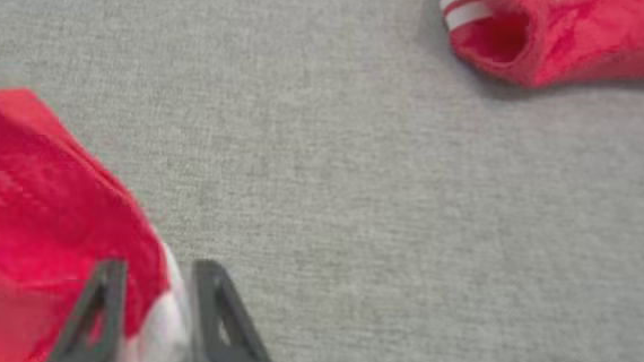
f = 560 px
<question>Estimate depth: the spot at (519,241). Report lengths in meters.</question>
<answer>0.165m</answer>
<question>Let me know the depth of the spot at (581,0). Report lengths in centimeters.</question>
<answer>20.9cm</answer>
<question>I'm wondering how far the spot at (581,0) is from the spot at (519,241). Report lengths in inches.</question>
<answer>3.6in</answer>
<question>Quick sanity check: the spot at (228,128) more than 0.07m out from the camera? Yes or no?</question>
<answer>yes</answer>
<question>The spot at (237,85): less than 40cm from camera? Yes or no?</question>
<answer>yes</answer>
